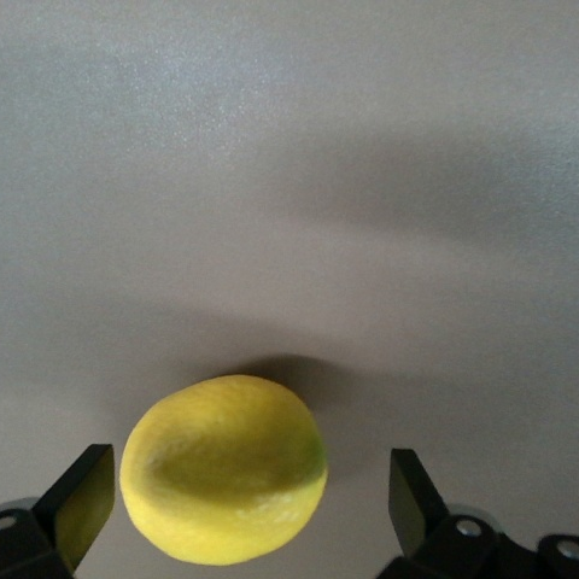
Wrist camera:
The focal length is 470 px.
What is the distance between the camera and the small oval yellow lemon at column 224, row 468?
Depth: 14.5 cm.
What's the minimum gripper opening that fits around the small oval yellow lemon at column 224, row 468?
Something like 7.0 cm.
